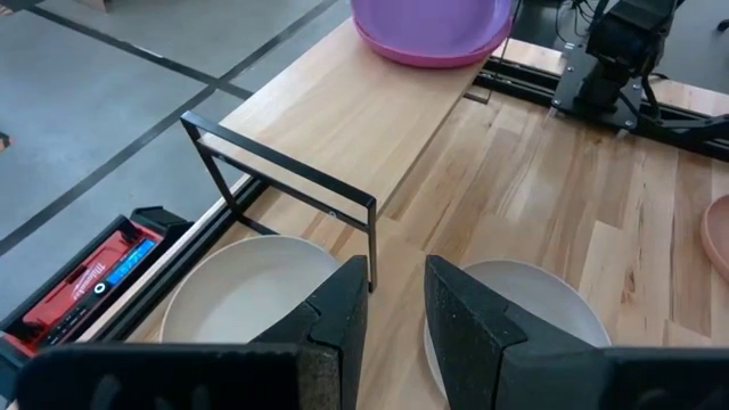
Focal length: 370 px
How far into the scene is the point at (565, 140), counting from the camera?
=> About 0.57 m.
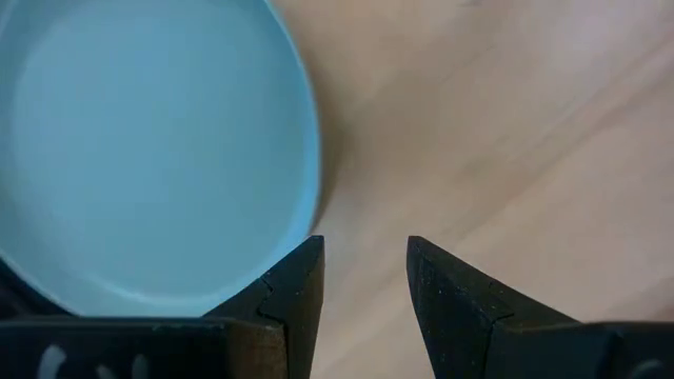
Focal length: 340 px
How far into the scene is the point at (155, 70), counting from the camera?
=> About 0.15 m.
